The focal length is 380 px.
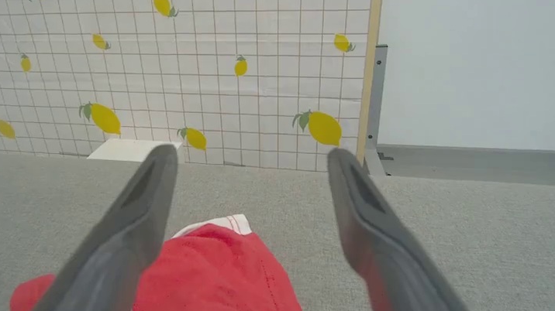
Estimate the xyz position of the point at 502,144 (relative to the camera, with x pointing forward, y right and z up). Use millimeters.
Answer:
(1113, 614, 34)

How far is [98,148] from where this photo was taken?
0.991 metres

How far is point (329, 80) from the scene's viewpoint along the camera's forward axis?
0.901 m

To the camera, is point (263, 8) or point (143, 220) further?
point (263, 8)

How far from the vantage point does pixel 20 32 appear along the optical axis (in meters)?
0.923

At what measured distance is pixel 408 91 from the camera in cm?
107.0

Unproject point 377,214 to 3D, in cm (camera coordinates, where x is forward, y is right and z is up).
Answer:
(8.7, 2.1, -1.3)

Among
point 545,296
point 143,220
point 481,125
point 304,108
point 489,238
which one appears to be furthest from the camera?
point 481,125

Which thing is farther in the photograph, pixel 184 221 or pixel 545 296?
pixel 184 221

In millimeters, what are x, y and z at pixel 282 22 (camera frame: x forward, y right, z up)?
(852, 11, 303)

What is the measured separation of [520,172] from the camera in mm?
1141

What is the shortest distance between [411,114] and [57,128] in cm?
101.4

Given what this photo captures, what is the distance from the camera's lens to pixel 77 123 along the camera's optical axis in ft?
3.415

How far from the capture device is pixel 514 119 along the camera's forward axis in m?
1.075

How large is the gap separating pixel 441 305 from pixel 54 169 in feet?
1.657

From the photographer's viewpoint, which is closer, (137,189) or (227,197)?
(137,189)

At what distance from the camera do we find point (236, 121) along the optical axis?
0.979 meters

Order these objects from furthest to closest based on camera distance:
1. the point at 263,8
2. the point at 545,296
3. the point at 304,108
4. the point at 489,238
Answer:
the point at 304,108 > the point at 263,8 > the point at 489,238 > the point at 545,296

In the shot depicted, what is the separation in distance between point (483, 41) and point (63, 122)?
1150mm

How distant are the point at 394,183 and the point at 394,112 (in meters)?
0.704

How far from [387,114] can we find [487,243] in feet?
2.612

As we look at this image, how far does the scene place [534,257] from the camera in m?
0.334

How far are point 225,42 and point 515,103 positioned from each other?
77.1cm
